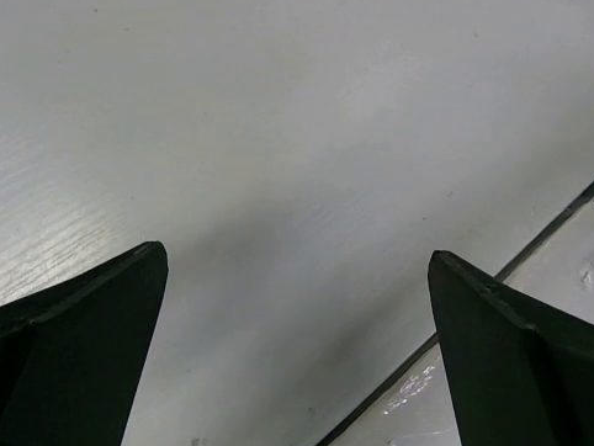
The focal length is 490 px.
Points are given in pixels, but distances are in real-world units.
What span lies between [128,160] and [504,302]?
20.2cm

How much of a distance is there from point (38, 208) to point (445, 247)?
0.738ft

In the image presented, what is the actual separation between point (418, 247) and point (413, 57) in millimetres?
121

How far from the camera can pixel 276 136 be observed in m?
0.272

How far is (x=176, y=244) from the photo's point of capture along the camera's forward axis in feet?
0.821

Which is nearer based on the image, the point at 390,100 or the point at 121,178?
the point at 121,178

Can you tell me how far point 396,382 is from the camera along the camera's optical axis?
0.278 metres

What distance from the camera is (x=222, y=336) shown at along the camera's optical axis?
0.253 m

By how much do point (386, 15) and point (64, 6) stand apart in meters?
0.185

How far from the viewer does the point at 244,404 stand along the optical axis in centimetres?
25.3

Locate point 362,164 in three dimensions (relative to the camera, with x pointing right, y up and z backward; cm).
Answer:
(3.9, 3.5, -28.6)

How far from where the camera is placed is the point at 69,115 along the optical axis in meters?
0.240

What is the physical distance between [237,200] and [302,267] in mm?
52

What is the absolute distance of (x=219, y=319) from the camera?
0.830 feet

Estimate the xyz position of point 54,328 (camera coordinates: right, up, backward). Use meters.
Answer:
(-0.045, -0.019, -0.091)

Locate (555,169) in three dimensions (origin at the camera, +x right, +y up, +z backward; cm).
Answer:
(18.1, 3.8, -33.0)

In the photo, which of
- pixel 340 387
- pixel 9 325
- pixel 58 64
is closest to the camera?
pixel 9 325

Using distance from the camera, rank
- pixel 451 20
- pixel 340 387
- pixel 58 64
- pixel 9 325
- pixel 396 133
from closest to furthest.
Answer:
pixel 9 325, pixel 58 64, pixel 340 387, pixel 396 133, pixel 451 20

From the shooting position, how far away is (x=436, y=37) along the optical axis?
1.021 ft

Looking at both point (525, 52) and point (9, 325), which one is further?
point (525, 52)

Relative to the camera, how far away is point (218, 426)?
0.814 feet

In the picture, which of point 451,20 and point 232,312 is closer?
point 232,312

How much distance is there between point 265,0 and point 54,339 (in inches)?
9.50
